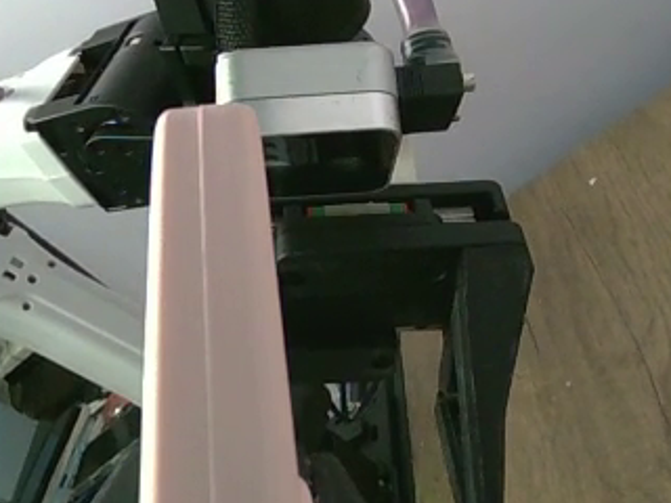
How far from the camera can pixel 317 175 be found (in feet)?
0.700

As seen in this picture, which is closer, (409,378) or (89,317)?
(89,317)

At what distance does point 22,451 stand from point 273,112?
3537 millimetres

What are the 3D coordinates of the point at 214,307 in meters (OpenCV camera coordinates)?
(-0.011, 0.005, 0.076)

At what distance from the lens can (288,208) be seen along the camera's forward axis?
0.786 feet

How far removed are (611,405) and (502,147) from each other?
1.082 ft

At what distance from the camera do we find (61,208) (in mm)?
851

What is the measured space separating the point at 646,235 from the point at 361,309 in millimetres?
406

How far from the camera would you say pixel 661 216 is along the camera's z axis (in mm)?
608

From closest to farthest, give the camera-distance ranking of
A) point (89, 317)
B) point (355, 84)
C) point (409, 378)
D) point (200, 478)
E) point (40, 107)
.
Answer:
point (200, 478), point (355, 84), point (40, 107), point (89, 317), point (409, 378)

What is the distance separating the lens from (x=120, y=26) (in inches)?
14.31

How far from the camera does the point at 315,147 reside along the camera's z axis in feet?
0.639

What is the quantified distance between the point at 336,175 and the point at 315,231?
0.085 ft

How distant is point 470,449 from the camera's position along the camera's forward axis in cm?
21.3

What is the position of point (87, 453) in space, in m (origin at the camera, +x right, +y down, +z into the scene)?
(-0.306, 0.249, 0.990)

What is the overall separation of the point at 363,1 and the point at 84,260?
0.692 meters

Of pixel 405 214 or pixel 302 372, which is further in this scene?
pixel 302 372

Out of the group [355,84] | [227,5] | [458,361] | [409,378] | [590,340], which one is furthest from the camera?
[409,378]

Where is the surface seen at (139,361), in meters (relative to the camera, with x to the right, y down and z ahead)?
(-0.126, 0.071, 0.520)

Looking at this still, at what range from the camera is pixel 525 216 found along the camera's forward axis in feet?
2.371

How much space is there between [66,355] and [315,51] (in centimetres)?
38.5

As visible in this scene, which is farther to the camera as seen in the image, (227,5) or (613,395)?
(613,395)

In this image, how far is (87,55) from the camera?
1.170 ft
